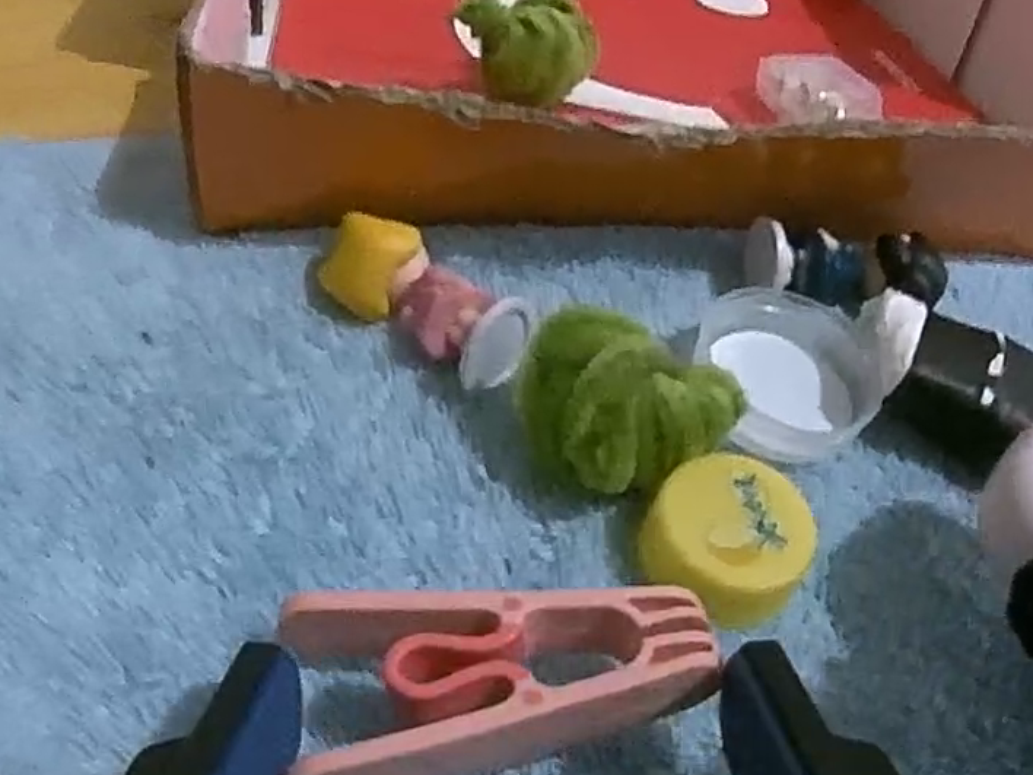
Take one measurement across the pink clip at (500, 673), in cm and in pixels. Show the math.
True size ~ 2.4 cm
Endpoints: (497, 592), (504, 769)
Apparent size = sqrt((504 - 497)**2 + (769 - 592)**2) = 177 px
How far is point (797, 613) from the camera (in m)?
0.15
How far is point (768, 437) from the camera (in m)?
0.17
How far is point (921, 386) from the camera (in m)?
0.17
